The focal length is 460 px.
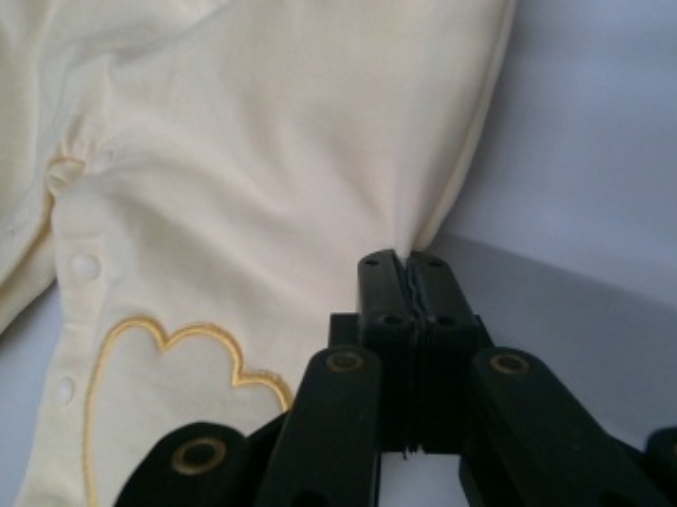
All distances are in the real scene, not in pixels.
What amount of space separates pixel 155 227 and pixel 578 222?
0.454 feet

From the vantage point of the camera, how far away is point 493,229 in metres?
0.119

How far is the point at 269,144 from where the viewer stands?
151 mm

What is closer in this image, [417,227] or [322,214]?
[417,227]

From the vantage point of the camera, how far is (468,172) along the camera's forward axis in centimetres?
11.0

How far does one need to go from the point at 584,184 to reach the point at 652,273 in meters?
0.026

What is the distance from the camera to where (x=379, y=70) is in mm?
132

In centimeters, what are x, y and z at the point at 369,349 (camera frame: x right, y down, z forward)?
(0.5, 1.6, 7.6)

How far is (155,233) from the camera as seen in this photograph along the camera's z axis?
0.552ft

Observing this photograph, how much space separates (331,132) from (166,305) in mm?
81

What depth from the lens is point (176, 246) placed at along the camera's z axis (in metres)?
0.164

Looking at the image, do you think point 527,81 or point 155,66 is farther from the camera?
point 155,66

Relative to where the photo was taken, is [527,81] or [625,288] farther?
[527,81]

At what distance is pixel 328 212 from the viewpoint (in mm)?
129

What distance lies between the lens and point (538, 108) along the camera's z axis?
0.121 m

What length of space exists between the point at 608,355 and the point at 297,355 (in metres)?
0.074

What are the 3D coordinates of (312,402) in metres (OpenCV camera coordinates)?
(-0.003, 0.020, 0.061)
